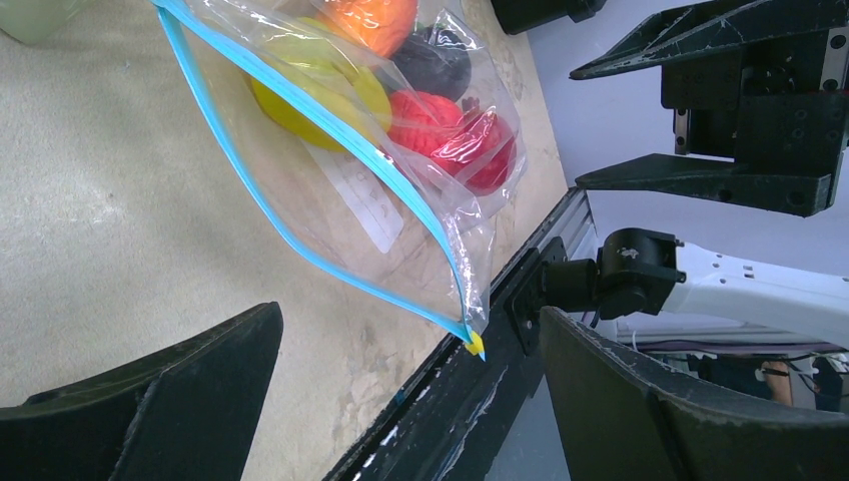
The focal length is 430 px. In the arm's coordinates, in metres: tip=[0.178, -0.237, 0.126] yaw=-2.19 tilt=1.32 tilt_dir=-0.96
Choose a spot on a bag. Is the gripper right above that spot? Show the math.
Bag: pixel (334, 55)
Where the gripper would land: (228, 333)
Error right in the picture ~ -0.003 m
Error up in the picture ~ 0.132 m
Picture right, in the arm's axes = (cos(yaw), sin(yaw)) = (cos(-2.19), sin(-2.19)) = (-0.580, -0.814)
Picture up, in the arm's axes = (-sin(yaw), cos(yaw)) = (0.814, -0.580)
Move = error right * picture right + error up * picture up = -0.003 * (-0.580, -0.814) + 0.132 * (0.814, -0.580) = (0.109, -0.074) m
Target = tip + move = (0.178, -0.237) + (0.109, -0.074) = (0.287, -0.311) m
Distance to move = sqrt(0.109**2 + (-0.074)**2) = 0.132 m
Lined up (within 0.02 m)? 0.132 >= 0.02, so no
